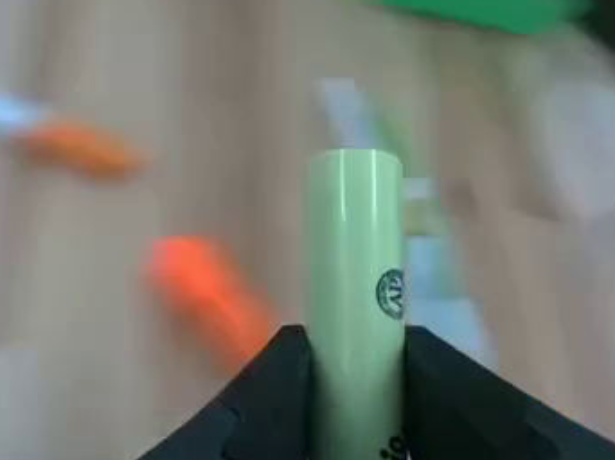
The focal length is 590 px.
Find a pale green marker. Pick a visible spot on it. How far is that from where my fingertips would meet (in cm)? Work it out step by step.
Where the fingertips would meet: at (354, 344), depth ~ 10.9 cm
Pale green marker: at (349, 261), depth ~ 9.5 cm
Forward = object depth - fingertip depth = 9.5 - 10.9 = -1.4 cm
Right of the fingertips ~ -0.2 cm
Down from the fingertips ~ -1.6 cm
Distance = sqrt(forward**2 + right**2 + down**2) = sqrt((-1.4)**2 + (-0.2)**2 + (-1.6)**2) = 2.1 cm
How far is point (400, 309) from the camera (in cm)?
9.6
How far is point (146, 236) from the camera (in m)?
0.215
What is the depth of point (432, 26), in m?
0.350
